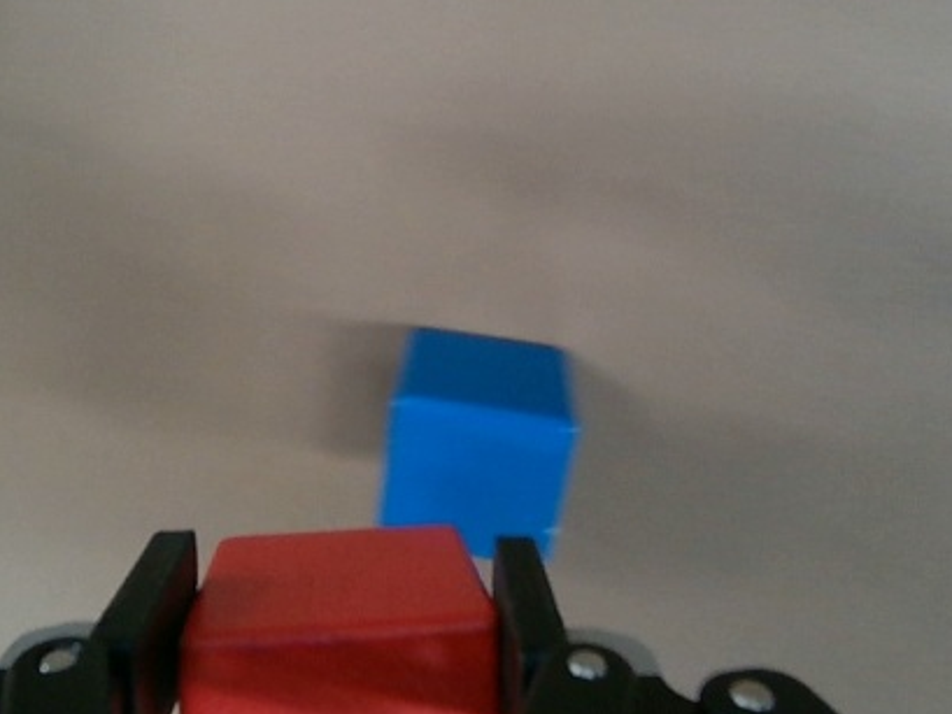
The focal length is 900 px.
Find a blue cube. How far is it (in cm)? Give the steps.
Pixel: (478, 433)
Opposite edges: (387, 433), (574, 459)
Size in pixels = √((574 - 387)² + (459 - 433)²) = 189 px
Real size ≈ 5.0 cm
Distance from the camera = focal length · real size / size in pixels = 900 · 5.0 / 189 = 23.8 cm
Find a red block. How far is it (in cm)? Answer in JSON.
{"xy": [340, 661], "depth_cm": 13.2}
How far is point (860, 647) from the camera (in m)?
0.304
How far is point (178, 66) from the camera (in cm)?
26.2
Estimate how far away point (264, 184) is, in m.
0.271
